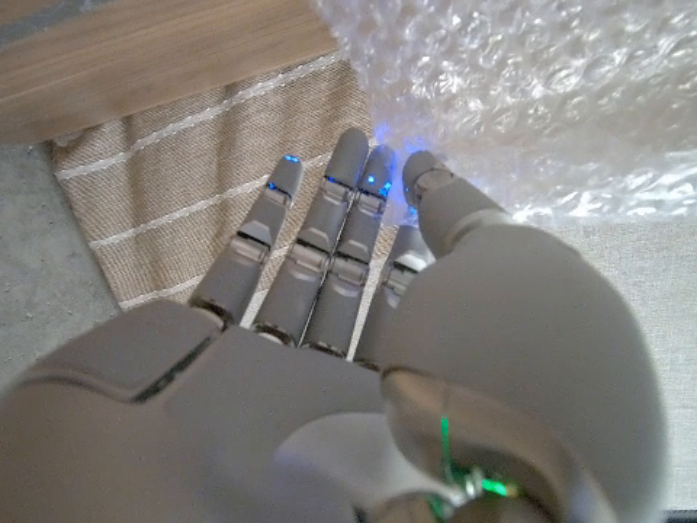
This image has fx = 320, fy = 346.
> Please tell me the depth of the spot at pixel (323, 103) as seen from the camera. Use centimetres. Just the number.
45.1
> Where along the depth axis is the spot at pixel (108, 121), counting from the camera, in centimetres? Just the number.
48.5
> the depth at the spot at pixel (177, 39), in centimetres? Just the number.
28.4
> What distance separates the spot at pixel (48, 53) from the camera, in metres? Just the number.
0.253
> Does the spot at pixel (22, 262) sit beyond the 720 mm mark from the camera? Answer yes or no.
no
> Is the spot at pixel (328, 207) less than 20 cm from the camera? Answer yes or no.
yes
